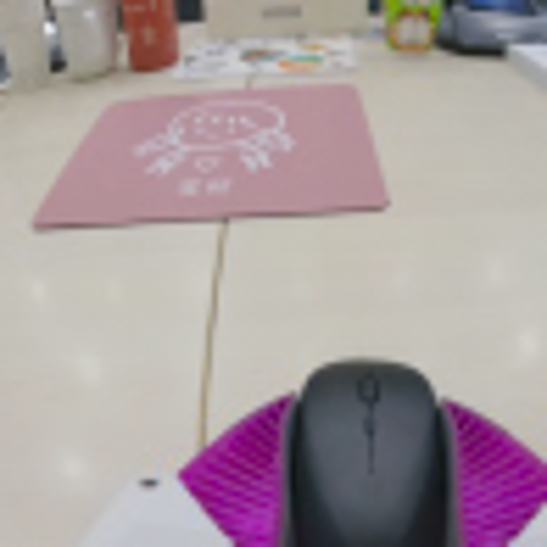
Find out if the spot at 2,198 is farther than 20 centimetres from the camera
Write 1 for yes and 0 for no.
1

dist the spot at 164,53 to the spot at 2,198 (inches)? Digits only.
10.9

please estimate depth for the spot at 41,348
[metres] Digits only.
0.249

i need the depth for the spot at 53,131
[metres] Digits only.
0.452

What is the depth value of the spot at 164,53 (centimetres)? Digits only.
53.3

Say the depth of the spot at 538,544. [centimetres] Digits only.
7.5

